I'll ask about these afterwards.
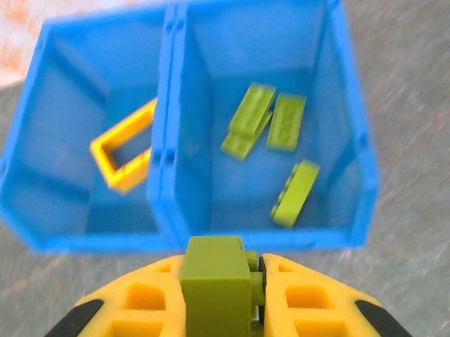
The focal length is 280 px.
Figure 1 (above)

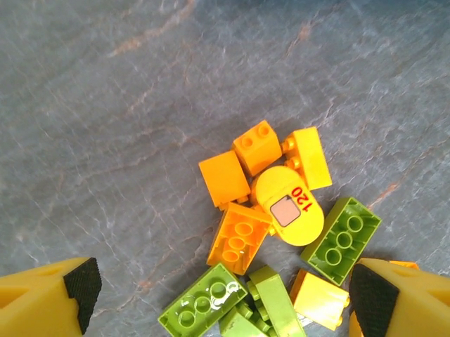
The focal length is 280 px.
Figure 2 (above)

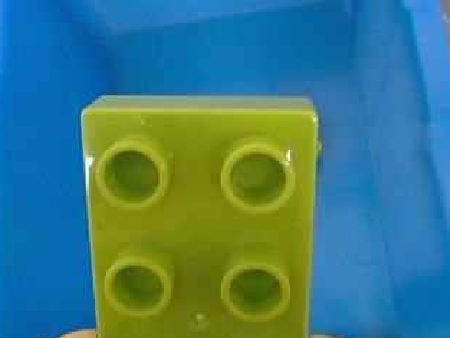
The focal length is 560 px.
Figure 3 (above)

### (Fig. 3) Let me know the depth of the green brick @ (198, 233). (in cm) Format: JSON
{"result_cm": 7.9}

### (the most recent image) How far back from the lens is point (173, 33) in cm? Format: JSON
{"result_cm": 29.8}

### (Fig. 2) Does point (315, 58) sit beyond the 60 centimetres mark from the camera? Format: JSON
{"result": false}

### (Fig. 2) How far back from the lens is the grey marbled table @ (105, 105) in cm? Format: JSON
{"result_cm": 24.0}

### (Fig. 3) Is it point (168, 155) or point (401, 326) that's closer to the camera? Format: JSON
{"result": "point (168, 155)"}

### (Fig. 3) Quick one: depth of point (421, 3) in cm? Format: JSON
{"result_cm": 16.7}

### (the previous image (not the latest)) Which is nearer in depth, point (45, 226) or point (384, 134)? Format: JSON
{"result": "point (45, 226)"}

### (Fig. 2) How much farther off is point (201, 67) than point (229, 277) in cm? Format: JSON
{"result_cm": 4.4}

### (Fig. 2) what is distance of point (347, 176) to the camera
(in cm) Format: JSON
{"result_cm": 24.8}

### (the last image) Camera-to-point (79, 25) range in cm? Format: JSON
{"result_cm": 26.4}

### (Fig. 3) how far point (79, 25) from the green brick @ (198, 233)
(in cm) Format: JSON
{"result_cm": 21.1}

